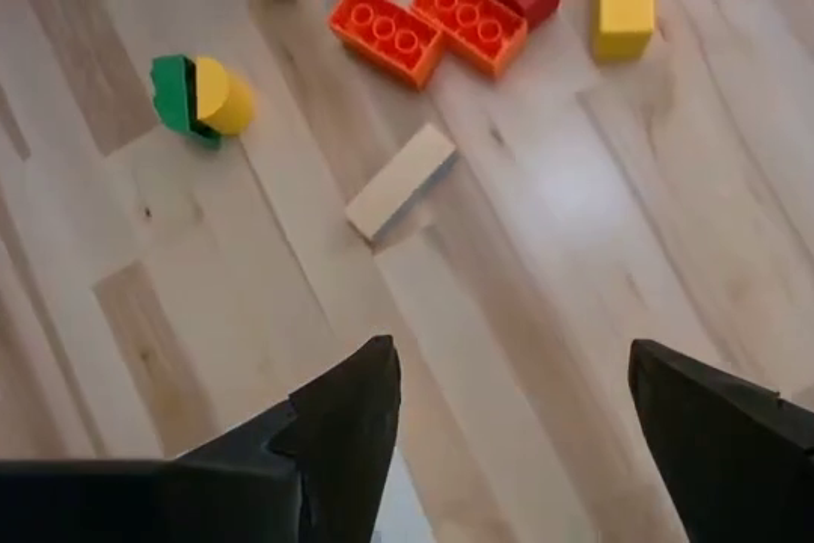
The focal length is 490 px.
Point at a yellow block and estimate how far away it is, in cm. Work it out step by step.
Position in the image: (226, 106)
Edge pixels: (223, 67), (225, 135)
Size in pixels = √((225 - 223)² + (135 - 67)²) = 68 px
Physical size ≈ 4.0 cm
Depth = focal length × physical size / size in pixels = 490 × 4.0 / 68 = 28.8 cm
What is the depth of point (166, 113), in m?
0.29
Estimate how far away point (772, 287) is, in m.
0.28
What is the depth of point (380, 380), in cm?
8.9
